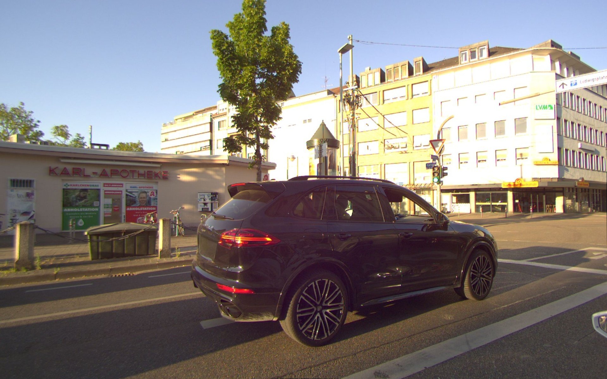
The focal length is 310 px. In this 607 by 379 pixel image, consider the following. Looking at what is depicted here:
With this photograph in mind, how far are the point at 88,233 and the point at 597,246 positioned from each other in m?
14.3

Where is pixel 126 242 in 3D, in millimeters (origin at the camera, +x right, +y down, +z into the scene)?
(-4865, 1310, 8450)

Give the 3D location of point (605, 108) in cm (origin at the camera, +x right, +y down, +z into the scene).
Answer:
(3967, -1056, 4114)

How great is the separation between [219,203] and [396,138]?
39.2 metres

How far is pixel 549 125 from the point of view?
32071 mm

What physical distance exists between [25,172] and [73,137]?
2686 centimetres

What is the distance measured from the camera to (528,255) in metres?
7.78

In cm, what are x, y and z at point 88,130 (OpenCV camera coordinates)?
(-2634, -716, 3769)

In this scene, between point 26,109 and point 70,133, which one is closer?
point 26,109

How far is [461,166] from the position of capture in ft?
117

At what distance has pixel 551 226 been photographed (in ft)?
50.7

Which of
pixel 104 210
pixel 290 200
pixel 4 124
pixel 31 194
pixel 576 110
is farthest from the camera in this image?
pixel 576 110

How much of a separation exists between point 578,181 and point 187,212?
36.4 m

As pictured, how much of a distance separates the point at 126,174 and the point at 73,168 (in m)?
2.29

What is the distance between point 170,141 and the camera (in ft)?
221

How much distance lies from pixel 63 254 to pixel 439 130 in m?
37.4

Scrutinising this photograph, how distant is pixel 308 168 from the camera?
1570 cm

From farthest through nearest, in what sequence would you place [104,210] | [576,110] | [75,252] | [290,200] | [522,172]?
[576,110] > [522,172] > [104,210] > [75,252] > [290,200]

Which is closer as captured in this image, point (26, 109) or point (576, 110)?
point (26, 109)

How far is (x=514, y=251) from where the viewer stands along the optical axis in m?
8.48

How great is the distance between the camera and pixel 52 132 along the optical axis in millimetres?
34491

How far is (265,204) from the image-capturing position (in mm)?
3147
